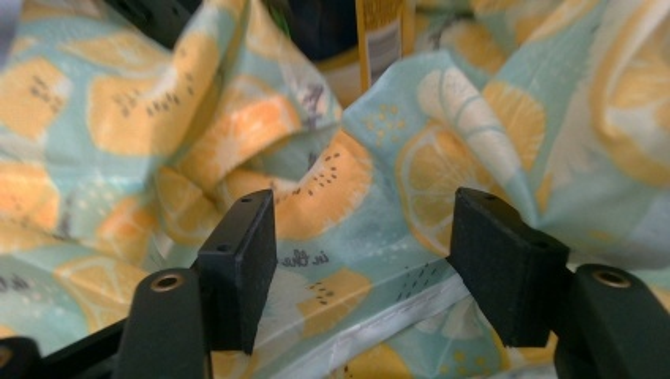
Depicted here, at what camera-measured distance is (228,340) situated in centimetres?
6.8

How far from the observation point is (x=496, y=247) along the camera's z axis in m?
0.075

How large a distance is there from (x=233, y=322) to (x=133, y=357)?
2.2 centimetres

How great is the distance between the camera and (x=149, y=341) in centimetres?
5.0

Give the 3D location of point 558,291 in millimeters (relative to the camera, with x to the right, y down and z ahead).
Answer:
(44, 20, 67)

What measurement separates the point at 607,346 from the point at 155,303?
0.071 metres

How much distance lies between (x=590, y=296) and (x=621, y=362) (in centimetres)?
1.4

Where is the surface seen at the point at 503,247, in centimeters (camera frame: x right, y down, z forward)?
(3.6, 1.2, 7.3)

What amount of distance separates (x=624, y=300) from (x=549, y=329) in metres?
0.016

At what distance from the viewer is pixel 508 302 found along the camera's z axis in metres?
0.071

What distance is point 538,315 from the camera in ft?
0.224

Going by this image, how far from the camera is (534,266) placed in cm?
6.6

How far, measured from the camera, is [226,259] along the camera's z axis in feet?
0.219

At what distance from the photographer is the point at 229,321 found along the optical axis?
6.8 centimetres

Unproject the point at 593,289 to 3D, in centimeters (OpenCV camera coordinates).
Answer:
(4.5, 1.8, 6.0)

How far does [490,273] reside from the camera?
7.8cm
